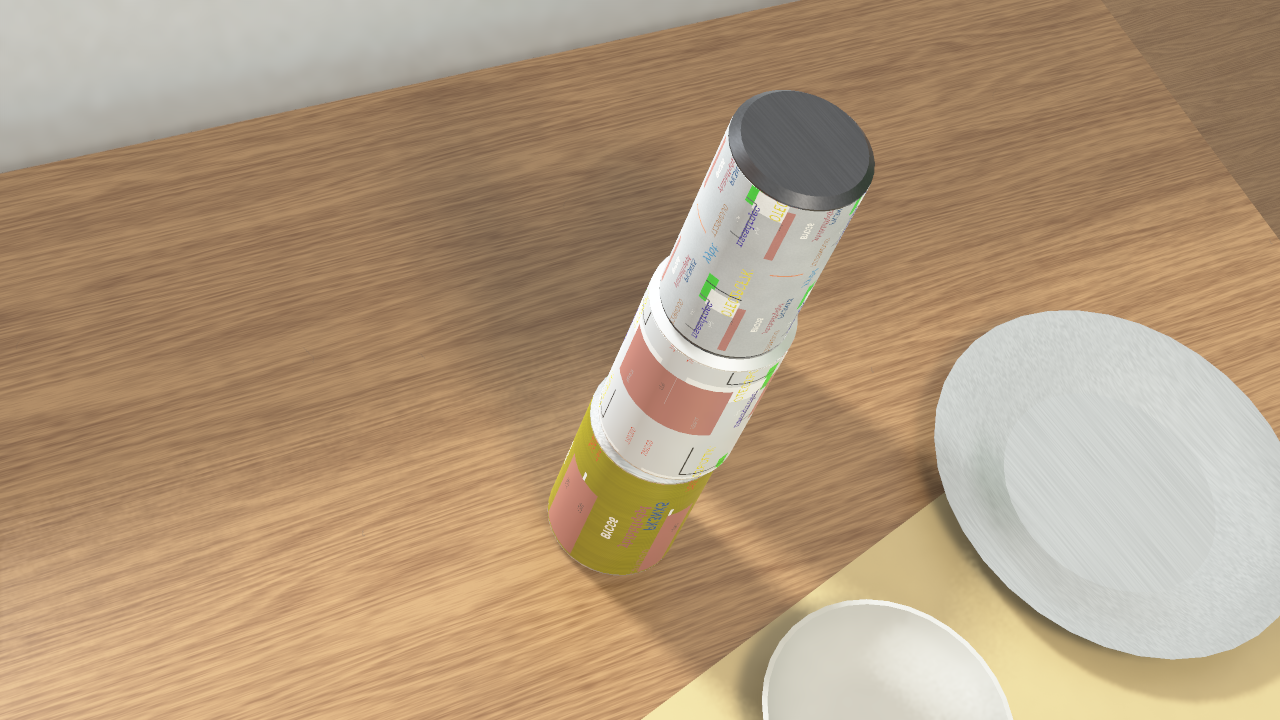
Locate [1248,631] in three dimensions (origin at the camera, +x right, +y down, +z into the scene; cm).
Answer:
(35.5, 15.9, 119.3)

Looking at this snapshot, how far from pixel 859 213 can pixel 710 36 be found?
165 millimetres

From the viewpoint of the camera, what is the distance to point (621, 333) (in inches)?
48.22

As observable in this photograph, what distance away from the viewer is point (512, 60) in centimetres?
139.5

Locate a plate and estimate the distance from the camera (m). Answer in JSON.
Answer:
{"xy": [1115, 483], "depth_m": 1.250}

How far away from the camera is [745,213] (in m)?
0.874

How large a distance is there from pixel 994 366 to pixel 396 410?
1.225 feet

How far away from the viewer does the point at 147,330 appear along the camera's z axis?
3.744ft

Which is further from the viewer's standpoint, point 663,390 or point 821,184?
point 663,390

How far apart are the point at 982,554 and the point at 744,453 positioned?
0.149 metres

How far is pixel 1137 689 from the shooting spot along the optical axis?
117.5 cm

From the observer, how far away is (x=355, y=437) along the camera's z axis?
1137 millimetres

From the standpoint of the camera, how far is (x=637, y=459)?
1.030 meters

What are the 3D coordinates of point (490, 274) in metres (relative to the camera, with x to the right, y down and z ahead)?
(-0.090, -0.051, 1.224)

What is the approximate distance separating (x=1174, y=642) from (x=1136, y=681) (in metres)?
0.031

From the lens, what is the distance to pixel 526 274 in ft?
4.038

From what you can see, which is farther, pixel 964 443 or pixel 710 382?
pixel 964 443

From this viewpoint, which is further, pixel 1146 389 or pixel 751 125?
pixel 1146 389
